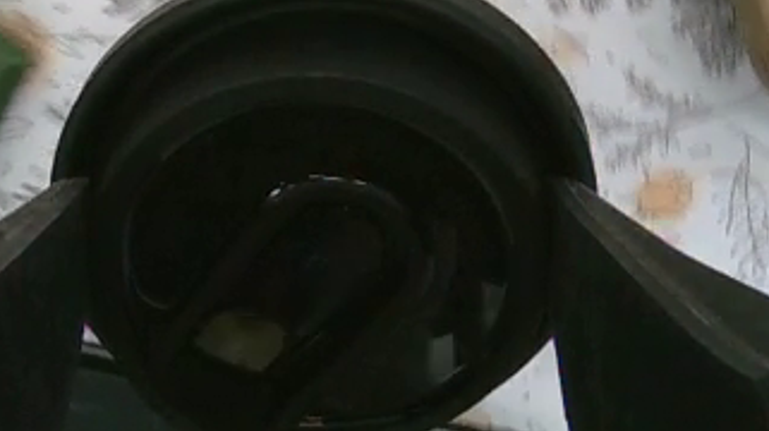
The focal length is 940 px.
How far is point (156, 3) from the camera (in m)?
0.346
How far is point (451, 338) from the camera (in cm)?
15.0
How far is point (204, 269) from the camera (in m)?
0.146
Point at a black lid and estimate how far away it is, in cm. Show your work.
Location: (319, 144)
Edges: (91, 260), (585, 142)
Size in pixels = sqrt((585 - 91)**2 + (260 - 142)**2) = 508 px
True size ~ 7.7 cm
Distance from the camera = focal length * true size / size in pixels = 940 * 7.7 / 508 = 14.2 cm
